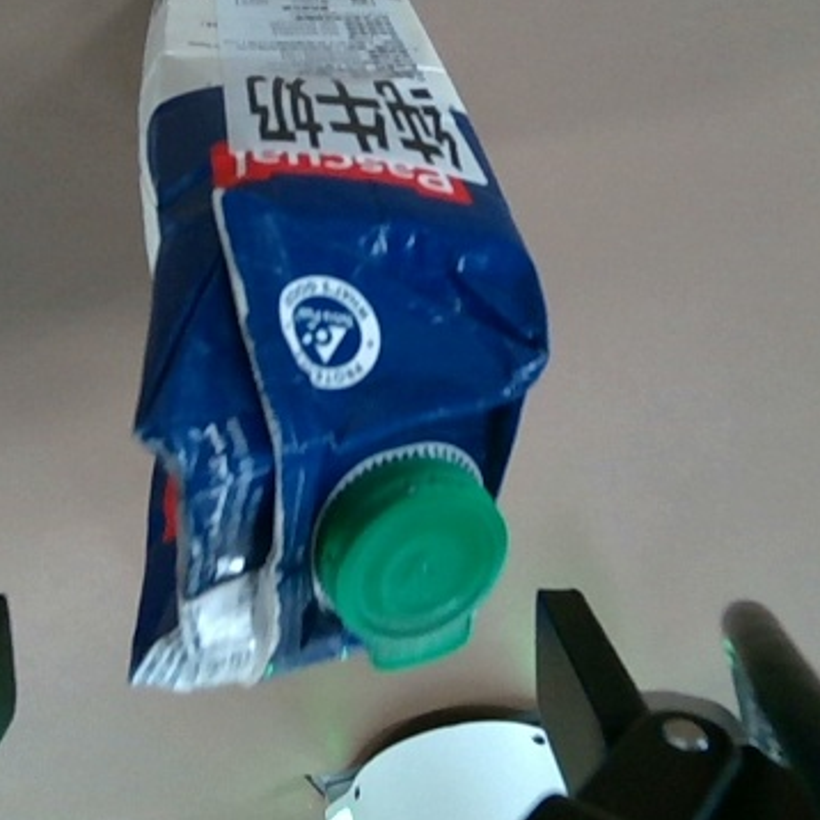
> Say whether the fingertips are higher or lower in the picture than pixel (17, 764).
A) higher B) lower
A
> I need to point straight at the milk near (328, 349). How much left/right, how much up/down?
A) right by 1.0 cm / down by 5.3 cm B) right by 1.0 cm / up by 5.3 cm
B
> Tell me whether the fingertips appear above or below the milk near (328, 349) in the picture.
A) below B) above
A
